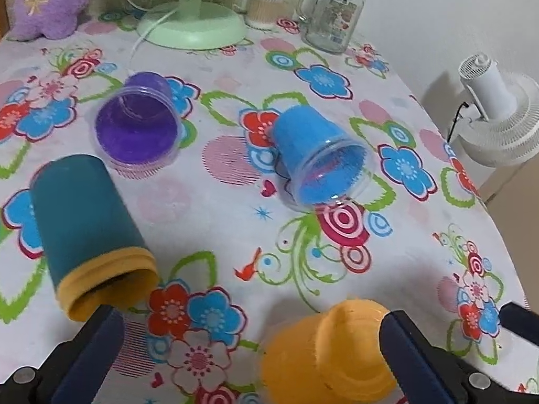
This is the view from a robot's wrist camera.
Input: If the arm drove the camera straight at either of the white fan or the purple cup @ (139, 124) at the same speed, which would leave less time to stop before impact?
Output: The purple cup.
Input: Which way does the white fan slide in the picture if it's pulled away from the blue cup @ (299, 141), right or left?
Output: Right.
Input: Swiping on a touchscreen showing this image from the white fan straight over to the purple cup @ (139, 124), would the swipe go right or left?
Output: Left.
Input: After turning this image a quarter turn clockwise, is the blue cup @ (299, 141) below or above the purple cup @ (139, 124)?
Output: Below.
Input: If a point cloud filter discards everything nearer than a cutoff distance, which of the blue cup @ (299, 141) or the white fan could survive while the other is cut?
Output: The white fan.
